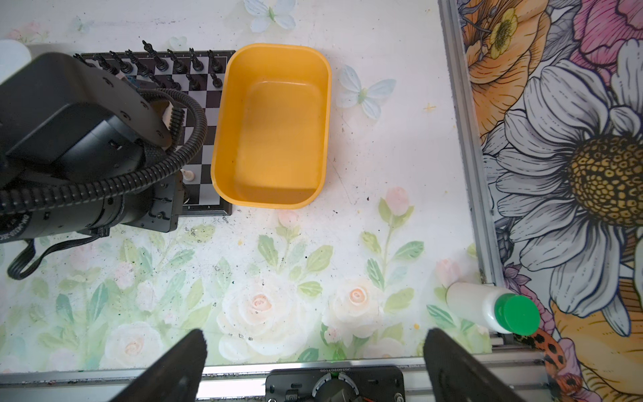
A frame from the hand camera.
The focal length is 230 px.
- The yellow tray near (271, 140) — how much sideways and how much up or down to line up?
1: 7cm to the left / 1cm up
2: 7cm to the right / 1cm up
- 1
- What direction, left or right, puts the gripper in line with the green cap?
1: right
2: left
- 1
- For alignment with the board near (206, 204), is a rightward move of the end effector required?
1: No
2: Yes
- 1
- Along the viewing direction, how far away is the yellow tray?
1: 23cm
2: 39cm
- 2
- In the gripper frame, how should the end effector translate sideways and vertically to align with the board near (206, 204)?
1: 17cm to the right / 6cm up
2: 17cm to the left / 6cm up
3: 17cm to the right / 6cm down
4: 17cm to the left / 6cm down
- 4
